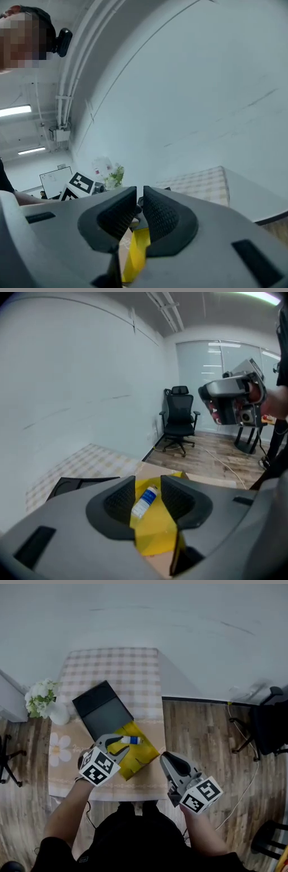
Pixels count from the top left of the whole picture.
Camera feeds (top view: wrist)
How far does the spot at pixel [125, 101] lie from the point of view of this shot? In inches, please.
42.3 inches.
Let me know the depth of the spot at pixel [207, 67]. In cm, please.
49.0 centimeters.
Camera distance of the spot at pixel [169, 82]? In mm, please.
706 millimeters.
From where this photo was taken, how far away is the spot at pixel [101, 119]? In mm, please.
1507 millimeters.
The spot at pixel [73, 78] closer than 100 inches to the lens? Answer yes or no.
Yes.
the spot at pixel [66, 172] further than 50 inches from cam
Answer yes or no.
Yes.
